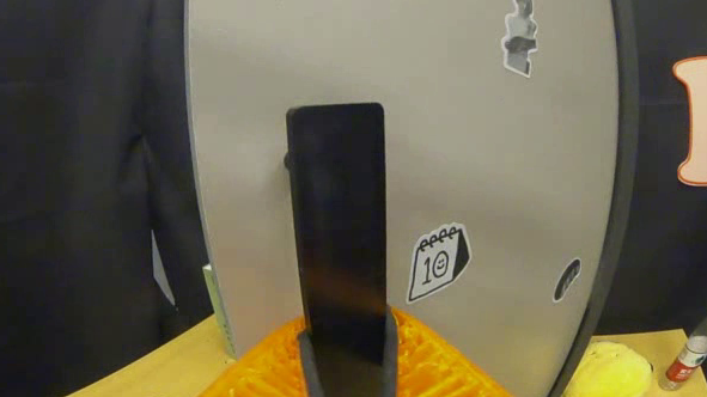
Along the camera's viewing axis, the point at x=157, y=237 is 1.03 metres out.
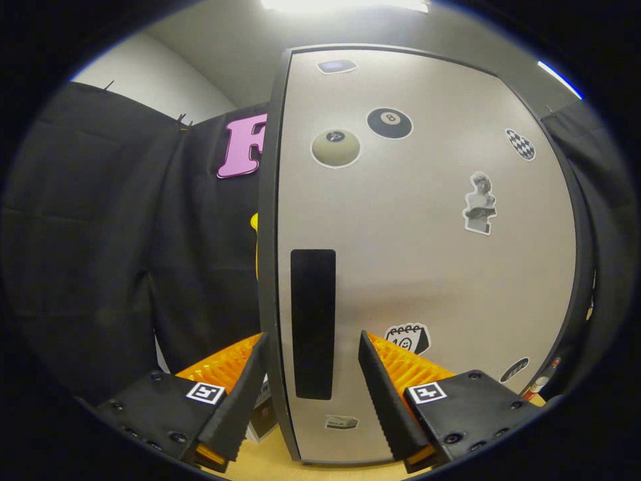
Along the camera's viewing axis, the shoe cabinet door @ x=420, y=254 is 0.15 metres out.
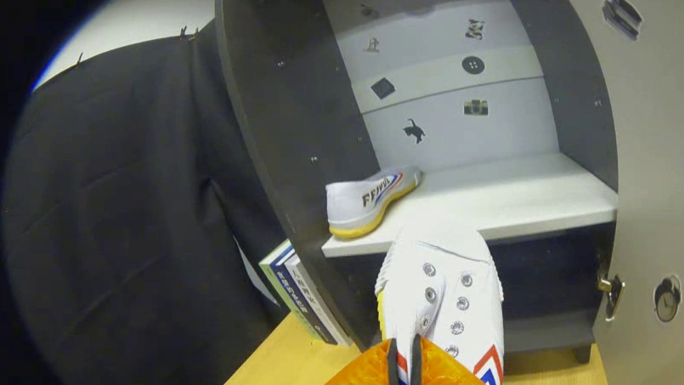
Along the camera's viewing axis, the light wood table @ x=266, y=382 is 0.44 metres out.
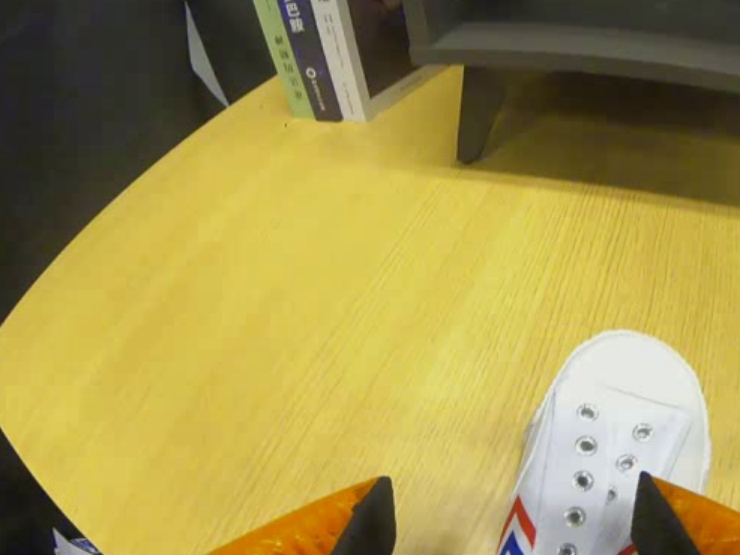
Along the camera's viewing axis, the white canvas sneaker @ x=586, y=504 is 0.14 metres out.
